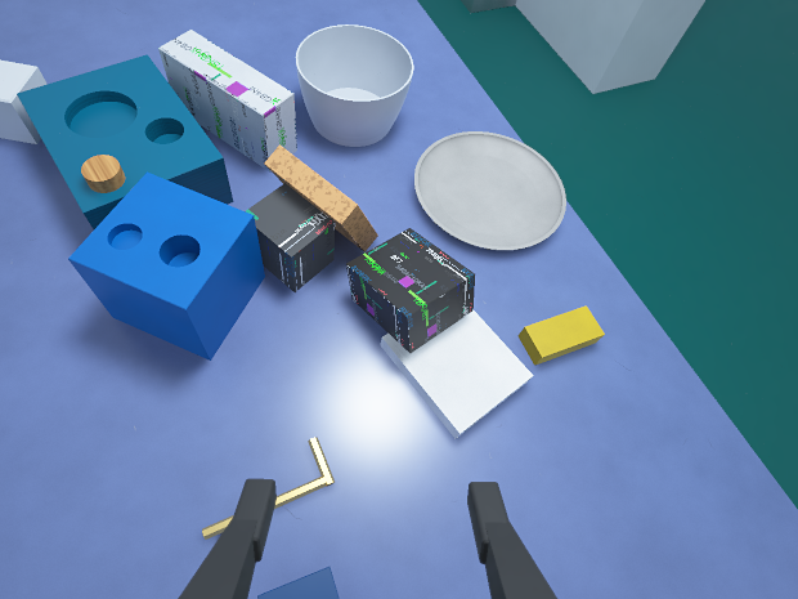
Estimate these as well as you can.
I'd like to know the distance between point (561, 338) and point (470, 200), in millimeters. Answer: 153
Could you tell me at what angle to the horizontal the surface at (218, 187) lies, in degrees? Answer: 90
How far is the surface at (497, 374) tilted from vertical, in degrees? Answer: 90
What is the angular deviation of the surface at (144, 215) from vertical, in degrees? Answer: 90
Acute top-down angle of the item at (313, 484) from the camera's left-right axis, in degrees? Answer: 25
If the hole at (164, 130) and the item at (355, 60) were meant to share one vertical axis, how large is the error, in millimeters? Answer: 172
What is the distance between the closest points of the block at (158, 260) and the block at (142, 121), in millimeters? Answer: 11
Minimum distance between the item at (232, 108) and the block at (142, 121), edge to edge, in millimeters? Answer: 7
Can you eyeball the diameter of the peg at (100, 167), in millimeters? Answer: 25
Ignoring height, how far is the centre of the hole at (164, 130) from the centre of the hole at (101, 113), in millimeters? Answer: 52
